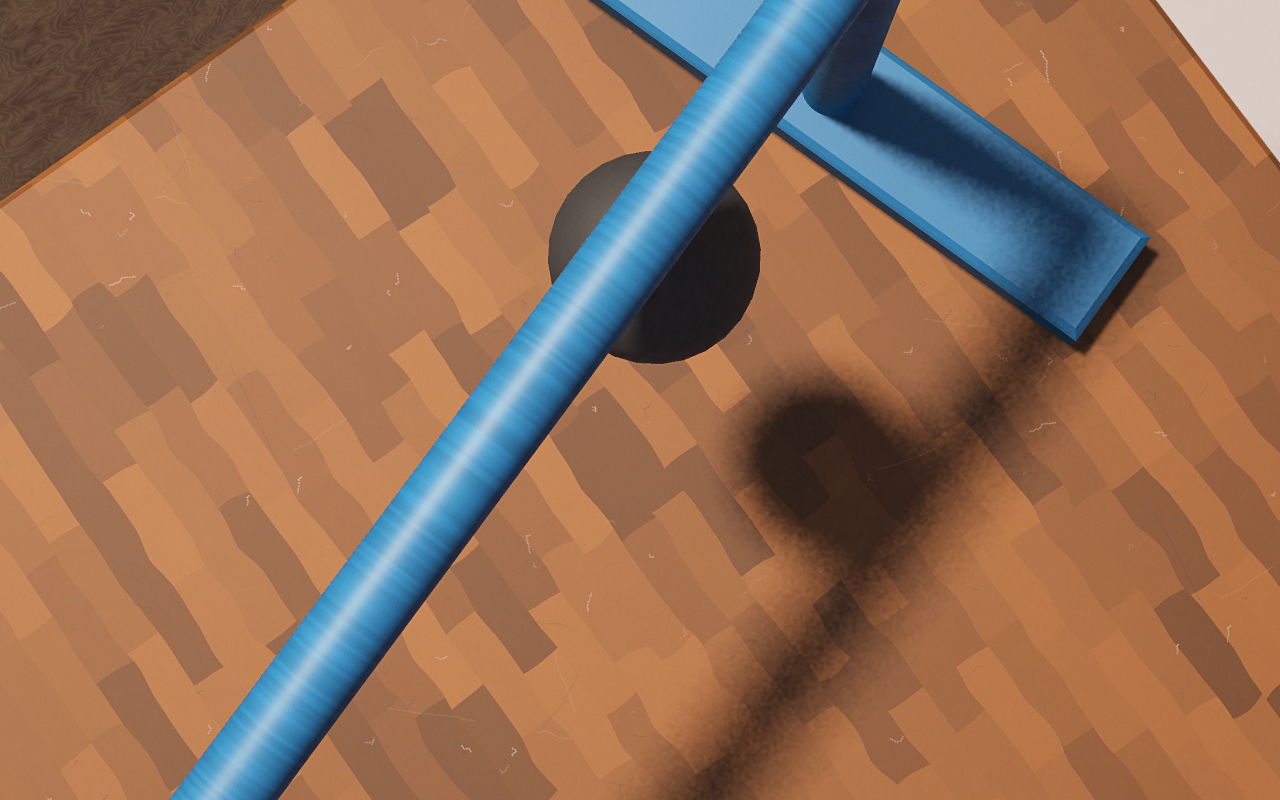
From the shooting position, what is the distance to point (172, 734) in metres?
0.576

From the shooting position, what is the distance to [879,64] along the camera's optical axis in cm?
58.0

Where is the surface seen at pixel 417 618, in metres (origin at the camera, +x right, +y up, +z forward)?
(-0.051, -0.051, 0.579)

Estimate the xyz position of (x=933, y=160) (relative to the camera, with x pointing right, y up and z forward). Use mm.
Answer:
(68, 55, 577)

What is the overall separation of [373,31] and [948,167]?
139mm

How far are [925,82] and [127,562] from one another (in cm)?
21.6

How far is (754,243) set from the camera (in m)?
0.461

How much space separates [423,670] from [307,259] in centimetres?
10.0

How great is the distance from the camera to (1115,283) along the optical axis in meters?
0.576

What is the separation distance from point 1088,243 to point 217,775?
10.18 inches

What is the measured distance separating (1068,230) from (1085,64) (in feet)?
0.145

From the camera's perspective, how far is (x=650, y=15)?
0.581 m

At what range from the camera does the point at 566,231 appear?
0.457 m

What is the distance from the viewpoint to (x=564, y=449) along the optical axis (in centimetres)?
58.3

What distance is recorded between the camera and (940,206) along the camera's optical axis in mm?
576

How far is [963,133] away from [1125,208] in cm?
4.4

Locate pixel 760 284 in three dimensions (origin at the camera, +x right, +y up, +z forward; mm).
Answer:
(28, 27, 587)

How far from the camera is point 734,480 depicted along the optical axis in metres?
0.582
